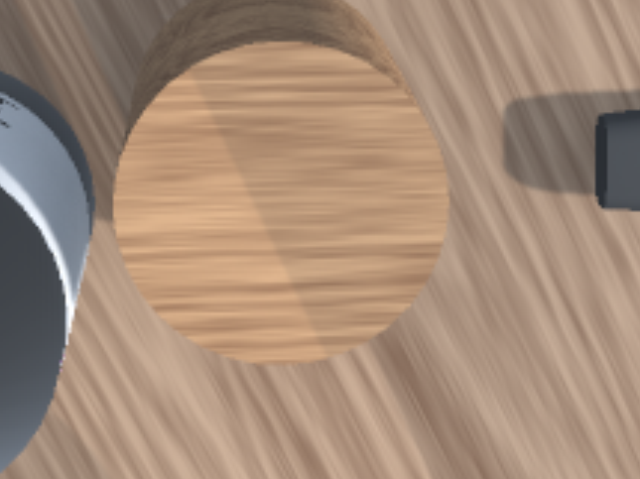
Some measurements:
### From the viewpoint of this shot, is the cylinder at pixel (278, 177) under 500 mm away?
Yep.

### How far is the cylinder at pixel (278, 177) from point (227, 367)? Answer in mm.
79 mm.

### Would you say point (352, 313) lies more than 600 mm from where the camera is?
Nope.

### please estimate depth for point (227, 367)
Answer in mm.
311 mm.

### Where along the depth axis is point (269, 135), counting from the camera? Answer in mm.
238 mm.

